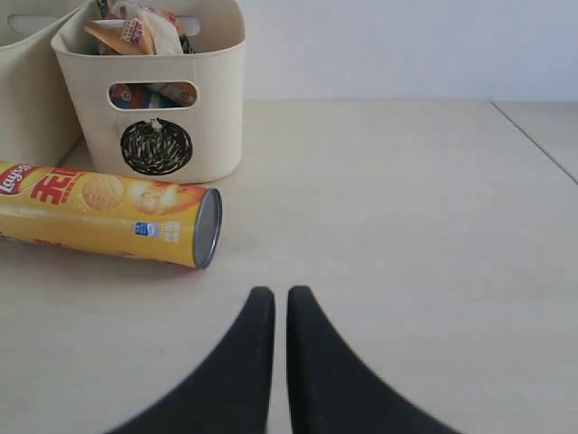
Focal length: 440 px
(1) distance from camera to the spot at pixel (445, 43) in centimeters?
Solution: Approximately 63.4 centimetres
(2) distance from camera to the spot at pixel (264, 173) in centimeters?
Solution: Approximately 50.4 centimetres
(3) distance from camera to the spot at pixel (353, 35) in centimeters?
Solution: Approximately 62.2 centimetres
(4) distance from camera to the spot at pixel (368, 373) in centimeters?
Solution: Approximately 7.7 centimetres
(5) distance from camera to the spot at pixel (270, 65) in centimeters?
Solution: Approximately 64.5 centimetres
